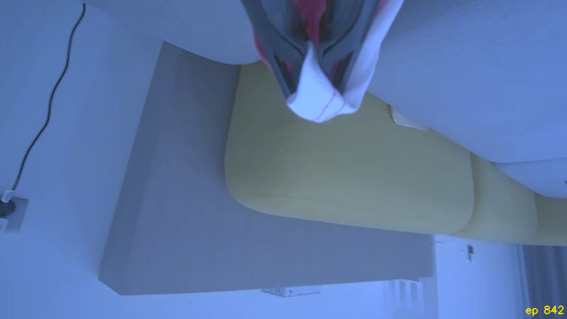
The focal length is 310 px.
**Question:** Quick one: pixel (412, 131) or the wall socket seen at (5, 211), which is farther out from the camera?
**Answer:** pixel (412, 131)

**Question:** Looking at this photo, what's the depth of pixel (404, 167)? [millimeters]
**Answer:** 975

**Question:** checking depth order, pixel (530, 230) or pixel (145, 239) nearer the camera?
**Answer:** pixel (145, 239)

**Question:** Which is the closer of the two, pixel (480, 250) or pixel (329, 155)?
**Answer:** pixel (329, 155)

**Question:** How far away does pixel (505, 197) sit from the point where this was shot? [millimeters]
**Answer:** 1612

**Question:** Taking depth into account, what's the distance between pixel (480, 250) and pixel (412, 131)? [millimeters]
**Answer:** 1620

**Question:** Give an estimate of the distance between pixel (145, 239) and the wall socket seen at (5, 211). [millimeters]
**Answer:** 347

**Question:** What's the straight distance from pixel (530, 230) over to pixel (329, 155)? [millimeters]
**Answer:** 2019

